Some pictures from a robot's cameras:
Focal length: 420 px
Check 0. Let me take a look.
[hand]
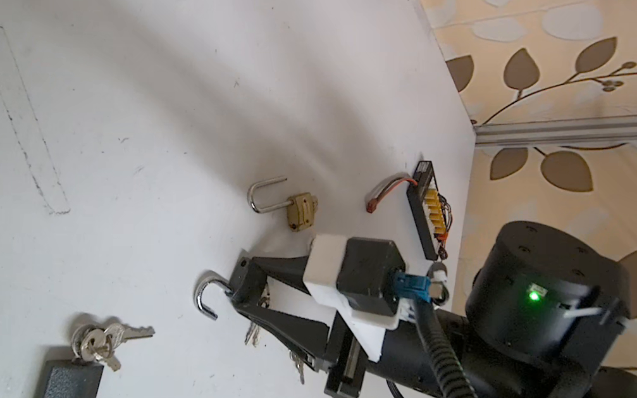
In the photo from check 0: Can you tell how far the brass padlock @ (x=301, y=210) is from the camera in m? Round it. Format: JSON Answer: {"estimate_m": 0.38}
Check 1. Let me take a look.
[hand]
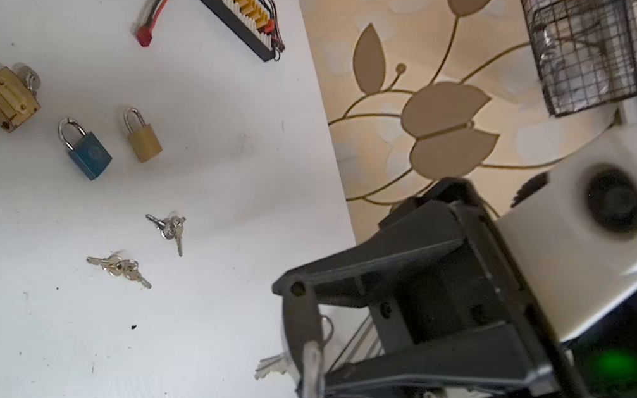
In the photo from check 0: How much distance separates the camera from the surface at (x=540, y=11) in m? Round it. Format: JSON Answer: {"estimate_m": 0.68}
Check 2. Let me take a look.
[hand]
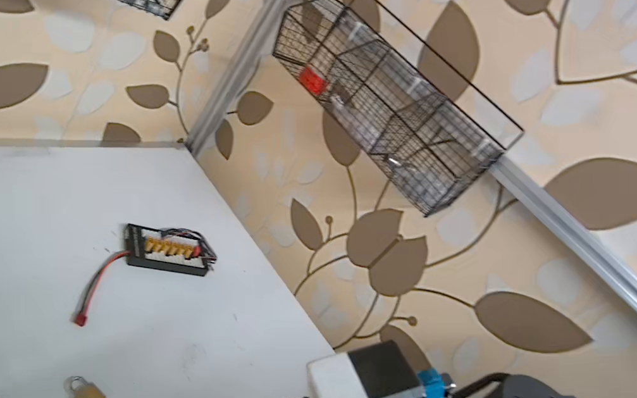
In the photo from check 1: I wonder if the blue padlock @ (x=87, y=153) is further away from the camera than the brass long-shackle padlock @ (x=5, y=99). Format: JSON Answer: {"estimate": true}
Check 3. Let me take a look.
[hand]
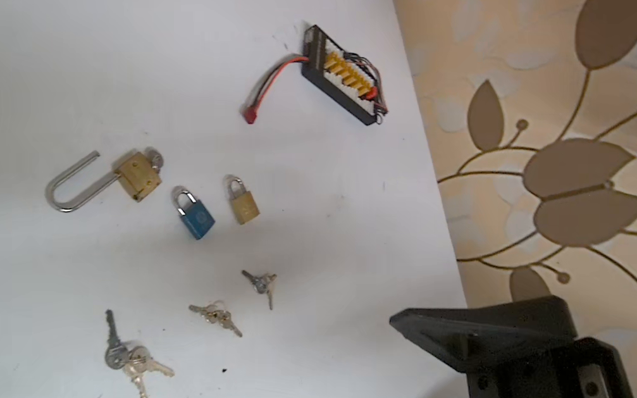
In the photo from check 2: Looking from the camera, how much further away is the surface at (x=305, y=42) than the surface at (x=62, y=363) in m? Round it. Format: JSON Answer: {"estimate_m": 0.35}
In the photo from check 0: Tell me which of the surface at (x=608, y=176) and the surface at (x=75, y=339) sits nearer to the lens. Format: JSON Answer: {"estimate": "surface at (x=75, y=339)"}
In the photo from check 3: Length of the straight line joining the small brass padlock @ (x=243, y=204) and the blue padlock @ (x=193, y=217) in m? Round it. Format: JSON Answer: {"estimate_m": 0.06}
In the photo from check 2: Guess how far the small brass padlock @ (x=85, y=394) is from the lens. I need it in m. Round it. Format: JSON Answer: {"estimate_m": 0.43}
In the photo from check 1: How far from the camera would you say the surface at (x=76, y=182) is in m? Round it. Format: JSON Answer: {"estimate_m": 0.28}
